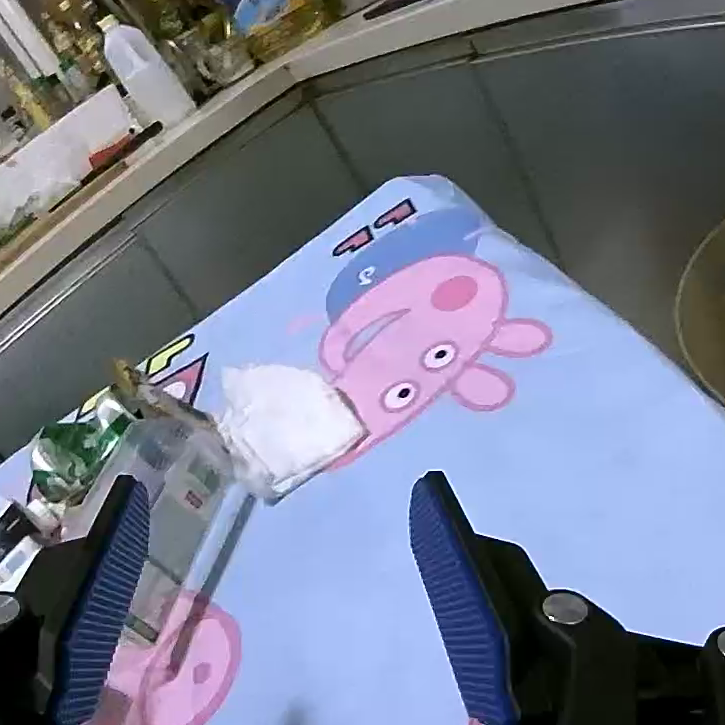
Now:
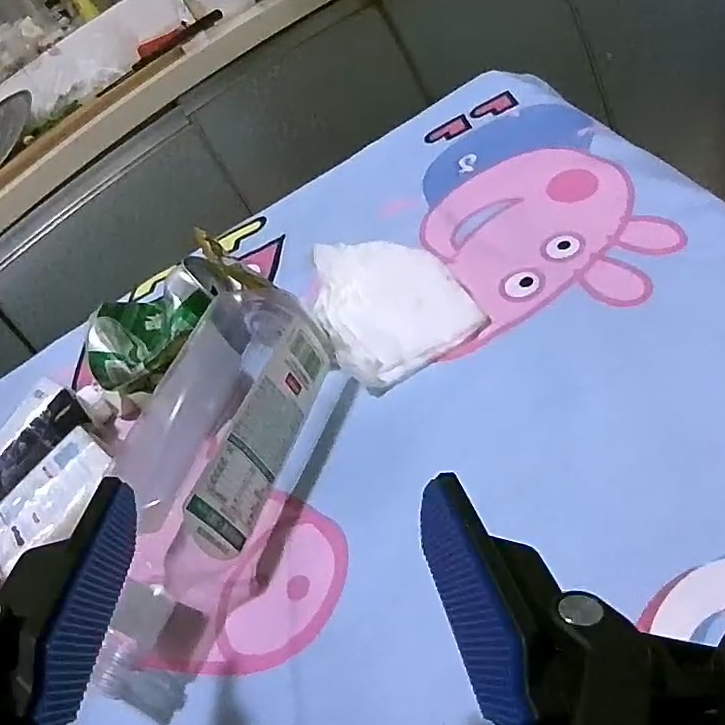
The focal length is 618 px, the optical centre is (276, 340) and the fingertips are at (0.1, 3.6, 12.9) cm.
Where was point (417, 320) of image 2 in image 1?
[306, 435]
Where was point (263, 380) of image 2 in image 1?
[166, 498]
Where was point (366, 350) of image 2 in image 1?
[262, 464]
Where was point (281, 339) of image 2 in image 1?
[179, 462]
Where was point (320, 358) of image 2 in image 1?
[219, 474]
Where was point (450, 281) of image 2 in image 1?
[334, 398]
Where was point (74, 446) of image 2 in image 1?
[23, 554]
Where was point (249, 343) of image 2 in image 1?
[163, 462]
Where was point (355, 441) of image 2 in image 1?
[253, 545]
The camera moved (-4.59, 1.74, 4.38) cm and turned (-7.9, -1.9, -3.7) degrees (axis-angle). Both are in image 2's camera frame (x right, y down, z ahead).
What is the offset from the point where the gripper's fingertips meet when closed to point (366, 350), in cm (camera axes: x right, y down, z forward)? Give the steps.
Same point in image 1: (262, 464)
Lens distortion: small
With the camera's turn undone = (262, 464) rotated by (7.9, 1.9, 3.7) degrees = (277, 377)
Disparity in x = 277 - 366 = -89 px
Pixels from centre = 277 - 276 = 1 px
Depth = (focal length * move right - pixels from centre * move ahead) / disparity = (618 * (-4.59) - 1 * 4.38) / (-89) = (-2836.62 - 4.38) / (-89) = -2841 / (-89) = 31.9 cm
Right of the camera = (x - centre x) * depth / focal length = (366 - 276) * 31.9 / 618 = 4.6 cm
Down from the camera = (y - centre y) * depth / focal length = (350 - 340) * 31.9 / 618 = 0.5 cm
Offset = (right, down, depth) - fingertips = (4.6, 0.5, 31.9) - (0.1, 3.6, 12.9) = (4.5, -3.1, 19.0) cm
Between the fingers? no
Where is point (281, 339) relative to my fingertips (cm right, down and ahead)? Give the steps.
Same point in image 1: (179, 462)
Lens distortion: small
With the camera's turn undone = (179, 462) rotated by (7.9, 1.9, 3.7) degrees = (197, 369)
Disparity in x = 197 - 281 = -84 px
Pixels from centre = 197 - 276 = -79 px
Depth = (focal length * move right - pixels from centre * move ahead) / disparity = (618 * (-4.59) - (-79) * 4.38) / (-84) = (-2836.62 - (-346.02)) / (-84) = -2490.6 / (-84) = 29.6 cm
Right of the camera = (x - centre x) * depth / focal length = (281 - 276) * 29.6 / 618 = 0.2 cm
Down from the camera = (y - centre y) * depth / focal length = (339 - 340) * 29.6 / 618 = 0.0 cm
Offset = (right, down, depth) - fingertips = (0.2, 0.0, 29.6) - (0.1, 3.6, 12.9) = (0.1, -3.6, 16.7) cm
Between the fingers? no
